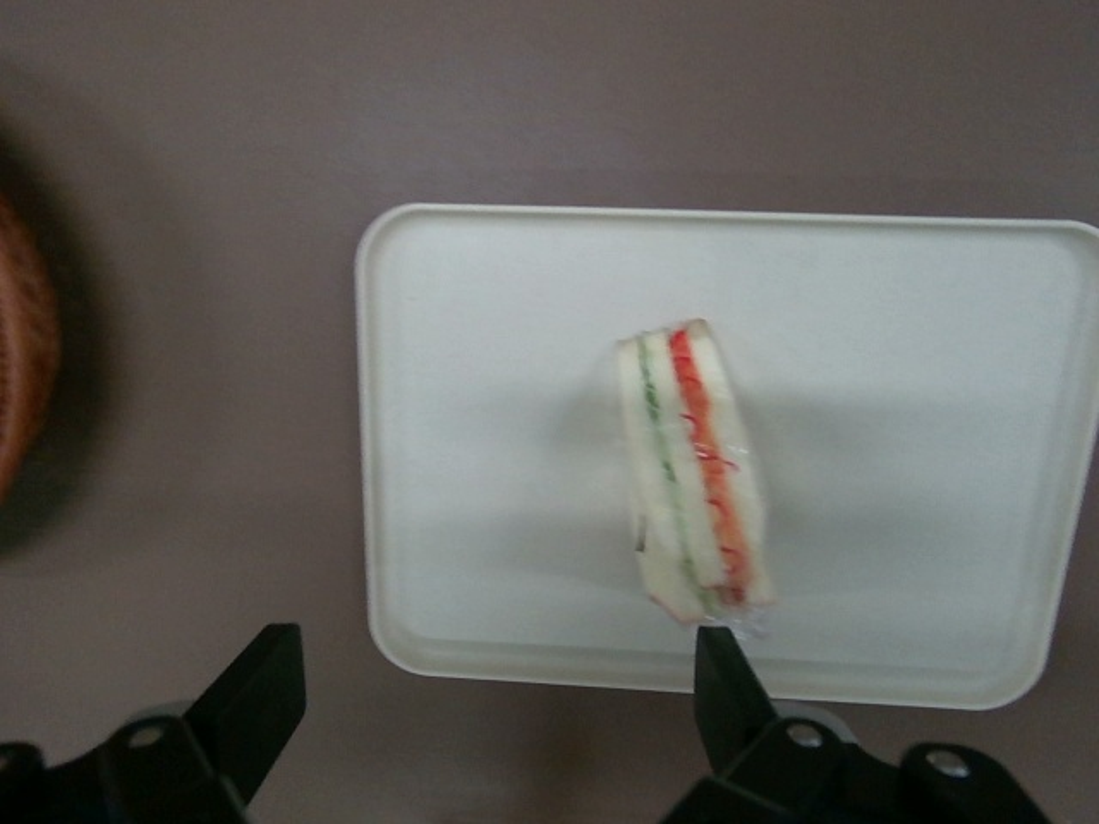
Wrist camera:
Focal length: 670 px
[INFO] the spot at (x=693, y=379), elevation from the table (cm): 2.7
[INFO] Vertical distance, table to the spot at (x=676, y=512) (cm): 5.6
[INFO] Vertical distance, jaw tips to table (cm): 20.6
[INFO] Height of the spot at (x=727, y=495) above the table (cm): 5.7
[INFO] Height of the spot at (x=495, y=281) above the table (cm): 0.0
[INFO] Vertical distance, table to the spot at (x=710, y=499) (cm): 5.7
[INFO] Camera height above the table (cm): 35.3
